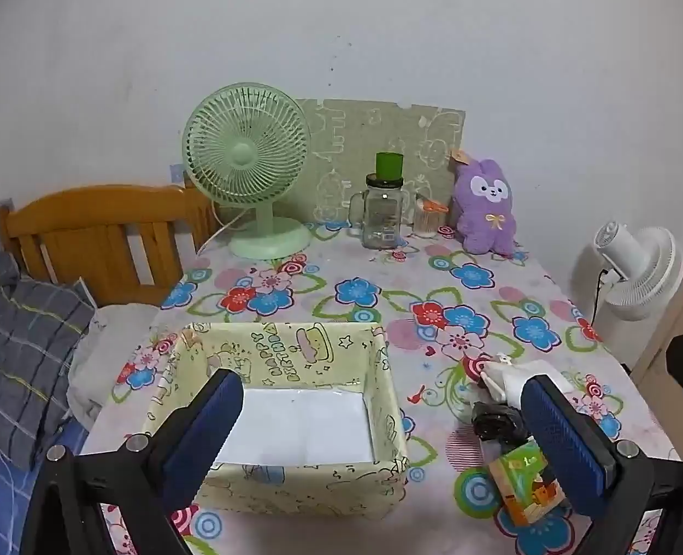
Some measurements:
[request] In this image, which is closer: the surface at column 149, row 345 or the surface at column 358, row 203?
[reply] surface at column 149, row 345
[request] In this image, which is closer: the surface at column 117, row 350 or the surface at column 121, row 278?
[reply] surface at column 117, row 350
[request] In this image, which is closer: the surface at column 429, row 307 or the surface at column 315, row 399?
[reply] surface at column 315, row 399
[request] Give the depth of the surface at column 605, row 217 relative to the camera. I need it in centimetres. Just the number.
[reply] 76.6
